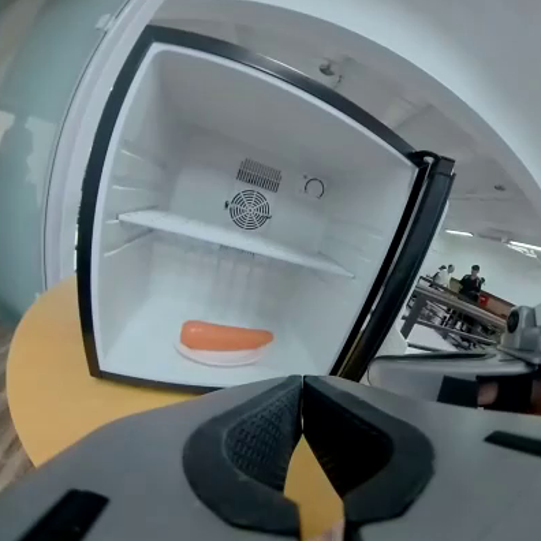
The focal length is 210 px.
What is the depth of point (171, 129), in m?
0.26
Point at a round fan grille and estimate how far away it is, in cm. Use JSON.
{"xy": [249, 206], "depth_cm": 41.2}
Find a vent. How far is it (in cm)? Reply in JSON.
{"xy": [258, 175], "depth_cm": 39.8}
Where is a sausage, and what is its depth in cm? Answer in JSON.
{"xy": [197, 335], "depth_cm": 33.0}
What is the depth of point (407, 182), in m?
0.28
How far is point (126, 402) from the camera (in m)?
0.23
